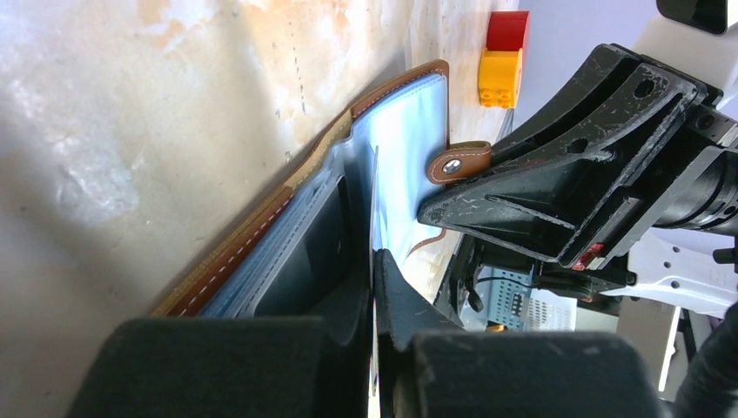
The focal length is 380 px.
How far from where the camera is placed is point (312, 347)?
3.3cm

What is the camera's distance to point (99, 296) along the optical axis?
0.06 m

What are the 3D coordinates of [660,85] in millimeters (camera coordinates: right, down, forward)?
(115, -50, 150)

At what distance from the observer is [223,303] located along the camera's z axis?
0.09 meters

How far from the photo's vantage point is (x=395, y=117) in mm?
148

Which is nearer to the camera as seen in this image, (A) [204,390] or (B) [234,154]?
(A) [204,390]

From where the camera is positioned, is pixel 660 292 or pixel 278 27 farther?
pixel 660 292

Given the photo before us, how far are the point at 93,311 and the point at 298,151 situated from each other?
0.06 meters

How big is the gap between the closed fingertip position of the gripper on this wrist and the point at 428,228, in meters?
0.07

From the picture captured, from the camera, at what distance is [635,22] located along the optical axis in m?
0.50

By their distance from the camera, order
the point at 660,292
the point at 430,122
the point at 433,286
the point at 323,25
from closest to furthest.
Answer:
1. the point at 323,25
2. the point at 430,122
3. the point at 433,286
4. the point at 660,292

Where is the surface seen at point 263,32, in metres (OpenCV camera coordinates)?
(-0.026, -0.041, 0.088)

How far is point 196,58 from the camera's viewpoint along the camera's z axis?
73mm

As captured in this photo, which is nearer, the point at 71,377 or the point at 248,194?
the point at 71,377

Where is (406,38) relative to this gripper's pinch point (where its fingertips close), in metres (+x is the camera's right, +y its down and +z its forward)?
(0.014, -0.095, 0.019)

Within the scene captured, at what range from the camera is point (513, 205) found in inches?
7.42

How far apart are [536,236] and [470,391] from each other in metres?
0.19

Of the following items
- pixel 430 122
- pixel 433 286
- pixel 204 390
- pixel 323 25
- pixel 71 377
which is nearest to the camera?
pixel 204 390

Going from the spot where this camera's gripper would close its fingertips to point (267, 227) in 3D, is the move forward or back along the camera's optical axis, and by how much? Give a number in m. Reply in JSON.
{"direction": "back", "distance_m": 0.050}

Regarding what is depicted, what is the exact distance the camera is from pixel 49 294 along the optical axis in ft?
0.19

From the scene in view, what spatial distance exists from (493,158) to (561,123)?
3.7 centimetres

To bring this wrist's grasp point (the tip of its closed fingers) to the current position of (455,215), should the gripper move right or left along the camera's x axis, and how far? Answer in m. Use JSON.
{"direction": "right", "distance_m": 0.042}

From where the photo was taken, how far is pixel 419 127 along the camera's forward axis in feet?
0.54

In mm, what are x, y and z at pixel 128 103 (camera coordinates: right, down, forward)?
(-41, -18, 63)

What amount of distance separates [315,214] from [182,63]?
2.27 inches

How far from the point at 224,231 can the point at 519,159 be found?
0.14 metres
